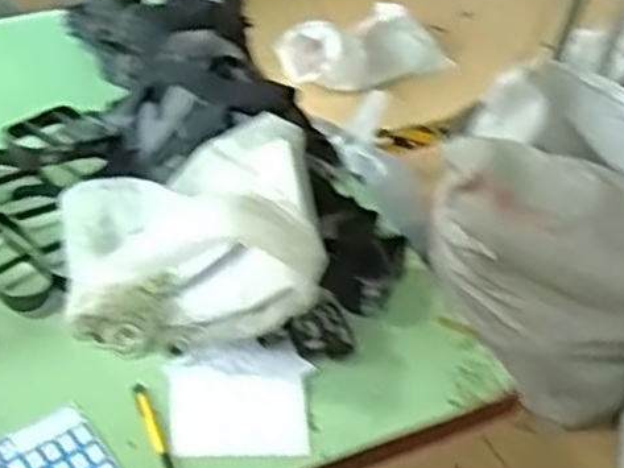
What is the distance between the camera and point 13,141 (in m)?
1.226

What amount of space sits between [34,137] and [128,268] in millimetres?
430

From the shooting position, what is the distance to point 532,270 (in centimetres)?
175.8

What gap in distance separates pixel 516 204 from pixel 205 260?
0.896m

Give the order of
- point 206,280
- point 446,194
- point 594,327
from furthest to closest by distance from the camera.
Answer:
point 446,194 > point 594,327 > point 206,280

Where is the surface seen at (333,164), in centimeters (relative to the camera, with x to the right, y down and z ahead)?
(3.1, -10.7, 130.4)

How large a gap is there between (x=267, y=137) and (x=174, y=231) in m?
0.210

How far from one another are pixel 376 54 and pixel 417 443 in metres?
1.916

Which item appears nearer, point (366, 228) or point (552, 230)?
point (366, 228)

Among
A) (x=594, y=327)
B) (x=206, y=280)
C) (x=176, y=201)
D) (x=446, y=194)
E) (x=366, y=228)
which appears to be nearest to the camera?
(x=176, y=201)

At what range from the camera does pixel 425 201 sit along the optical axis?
6.520 ft

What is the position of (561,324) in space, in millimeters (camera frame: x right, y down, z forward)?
(504, 186, 1762)

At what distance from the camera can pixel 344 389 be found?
998 millimetres

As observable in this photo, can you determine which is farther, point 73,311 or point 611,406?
point 611,406

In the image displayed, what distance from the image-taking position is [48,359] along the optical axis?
3.243 ft

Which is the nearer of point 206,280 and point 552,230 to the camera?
point 206,280

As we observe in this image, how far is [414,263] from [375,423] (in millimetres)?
266

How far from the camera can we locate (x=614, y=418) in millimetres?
1888

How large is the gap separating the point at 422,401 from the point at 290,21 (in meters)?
2.128

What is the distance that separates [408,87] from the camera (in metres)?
2.784

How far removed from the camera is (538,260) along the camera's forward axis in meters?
1.746

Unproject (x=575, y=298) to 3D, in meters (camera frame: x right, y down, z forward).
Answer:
(0.526, 0.130, 1.741)

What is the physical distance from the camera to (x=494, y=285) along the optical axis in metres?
1.820
